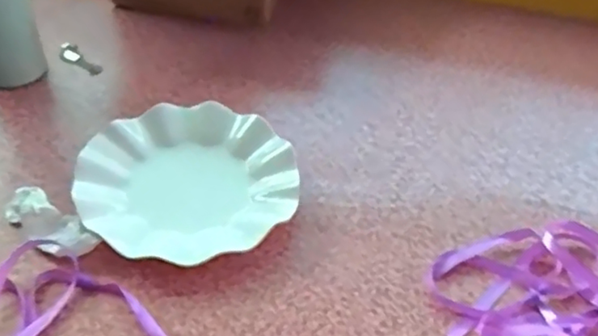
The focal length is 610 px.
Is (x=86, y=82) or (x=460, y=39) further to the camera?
(x=460, y=39)

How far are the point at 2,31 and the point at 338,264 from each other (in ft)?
1.306

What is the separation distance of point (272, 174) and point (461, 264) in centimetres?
17.5

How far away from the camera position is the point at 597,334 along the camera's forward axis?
1.492 ft

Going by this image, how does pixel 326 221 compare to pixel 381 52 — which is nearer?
pixel 326 221

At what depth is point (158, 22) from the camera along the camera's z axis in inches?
28.51

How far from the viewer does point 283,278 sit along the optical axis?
1.568ft

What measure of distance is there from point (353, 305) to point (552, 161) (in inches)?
10.32

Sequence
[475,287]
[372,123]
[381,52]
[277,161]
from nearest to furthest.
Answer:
1. [475,287]
2. [277,161]
3. [372,123]
4. [381,52]

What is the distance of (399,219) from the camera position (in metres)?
0.526

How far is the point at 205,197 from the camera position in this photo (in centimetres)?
52.1

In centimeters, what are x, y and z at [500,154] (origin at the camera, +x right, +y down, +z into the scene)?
(19.4, -1.3, 58.9)

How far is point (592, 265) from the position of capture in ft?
1.654

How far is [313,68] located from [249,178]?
0.641 feet

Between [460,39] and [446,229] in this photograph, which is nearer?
[446,229]

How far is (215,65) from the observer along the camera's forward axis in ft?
2.222

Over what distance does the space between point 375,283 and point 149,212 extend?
0.192m

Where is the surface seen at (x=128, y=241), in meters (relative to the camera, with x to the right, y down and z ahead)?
(-0.131, 0.057, 0.471)

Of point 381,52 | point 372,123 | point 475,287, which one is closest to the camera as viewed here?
point 475,287

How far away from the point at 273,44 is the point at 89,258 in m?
0.341

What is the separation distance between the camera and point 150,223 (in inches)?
19.39

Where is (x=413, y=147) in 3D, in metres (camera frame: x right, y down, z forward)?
(0.112, -0.020, 0.596)

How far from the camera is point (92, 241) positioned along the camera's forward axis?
0.476 m
